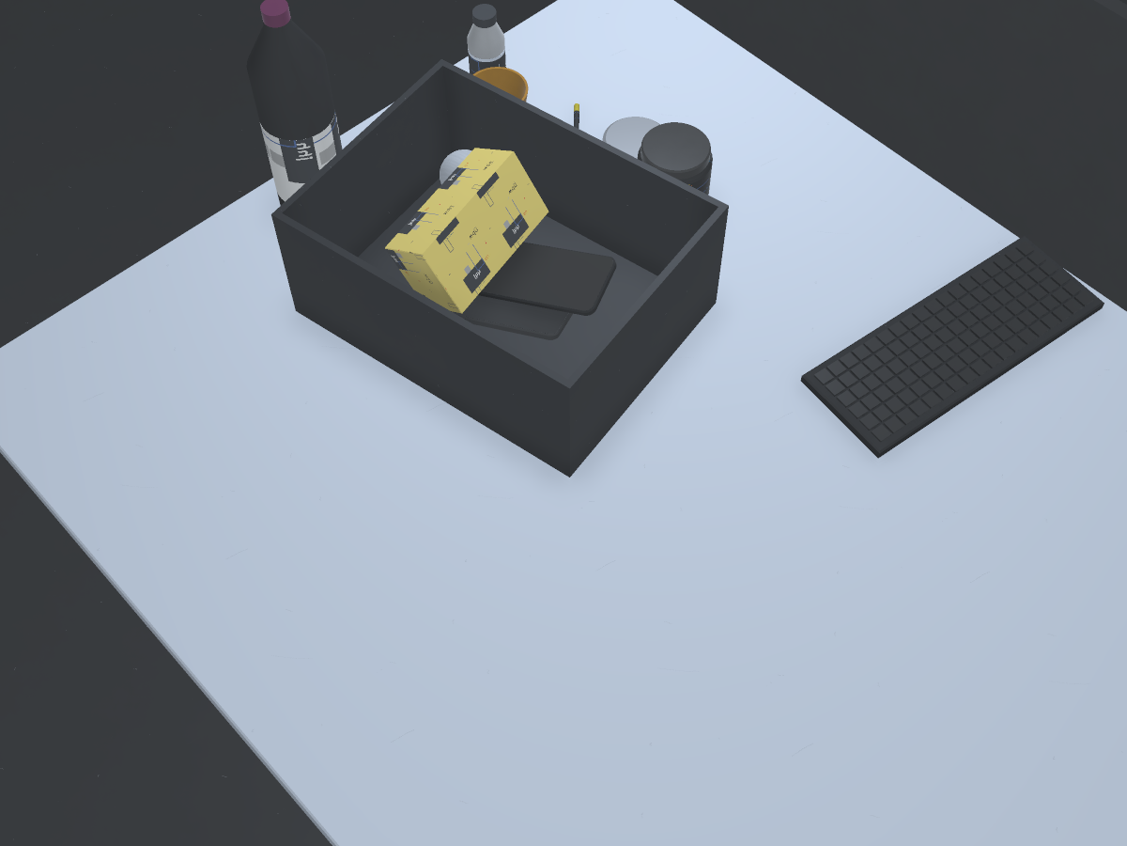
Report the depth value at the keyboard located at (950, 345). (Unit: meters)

~1.67 m.

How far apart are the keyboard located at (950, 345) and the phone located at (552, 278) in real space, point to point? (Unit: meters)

~0.47 m.

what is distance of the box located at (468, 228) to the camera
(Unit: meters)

~1.53 m.

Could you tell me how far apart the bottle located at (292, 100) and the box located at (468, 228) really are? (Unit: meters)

~0.27 m.

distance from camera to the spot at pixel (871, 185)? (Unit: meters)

~1.83 m.

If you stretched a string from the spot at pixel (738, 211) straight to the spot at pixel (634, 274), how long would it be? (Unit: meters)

~0.17 m.

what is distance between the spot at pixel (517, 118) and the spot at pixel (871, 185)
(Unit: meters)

~0.47 m.

